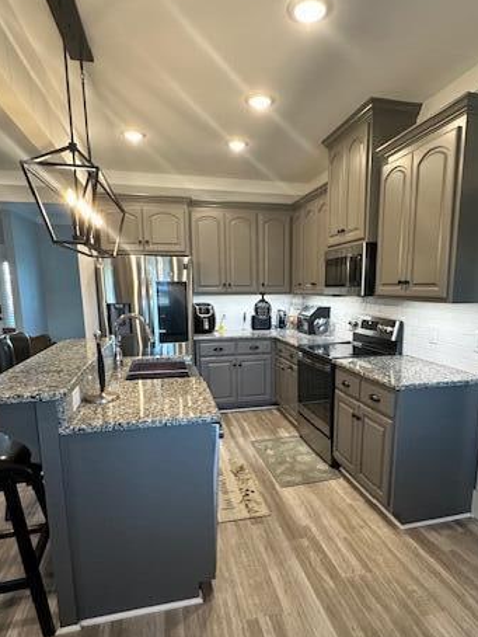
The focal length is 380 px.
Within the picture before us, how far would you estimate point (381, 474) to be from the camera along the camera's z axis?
90.1 inches

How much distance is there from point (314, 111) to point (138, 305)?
2.45 m

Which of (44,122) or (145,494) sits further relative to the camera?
(44,122)

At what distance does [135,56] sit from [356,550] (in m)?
3.10

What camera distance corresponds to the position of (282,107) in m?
2.94

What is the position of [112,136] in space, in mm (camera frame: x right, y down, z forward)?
(-1092, -1557, 3606)

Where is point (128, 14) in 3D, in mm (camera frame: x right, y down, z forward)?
(-522, -1435, 2036)

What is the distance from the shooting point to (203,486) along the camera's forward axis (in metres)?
1.68

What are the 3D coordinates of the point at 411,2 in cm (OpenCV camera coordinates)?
(80, -143, 187)

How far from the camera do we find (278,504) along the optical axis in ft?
8.26

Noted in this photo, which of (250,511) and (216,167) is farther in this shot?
(216,167)

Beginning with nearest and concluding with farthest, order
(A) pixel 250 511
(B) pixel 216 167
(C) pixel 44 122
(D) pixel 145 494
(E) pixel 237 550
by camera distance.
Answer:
(D) pixel 145 494, (E) pixel 237 550, (A) pixel 250 511, (C) pixel 44 122, (B) pixel 216 167

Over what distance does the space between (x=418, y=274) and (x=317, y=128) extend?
5.35 ft

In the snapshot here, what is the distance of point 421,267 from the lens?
7.77 ft

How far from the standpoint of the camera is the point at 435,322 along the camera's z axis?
2.68 metres

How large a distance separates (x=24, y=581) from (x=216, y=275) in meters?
3.56

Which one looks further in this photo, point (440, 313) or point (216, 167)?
point (216, 167)

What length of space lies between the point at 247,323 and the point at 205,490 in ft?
11.5

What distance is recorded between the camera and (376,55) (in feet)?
7.47

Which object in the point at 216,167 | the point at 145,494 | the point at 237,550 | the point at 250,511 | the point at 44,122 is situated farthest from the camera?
the point at 216,167

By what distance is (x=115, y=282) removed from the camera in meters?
4.13

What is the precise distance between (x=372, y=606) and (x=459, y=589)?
0.48 m

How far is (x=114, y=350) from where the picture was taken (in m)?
2.73
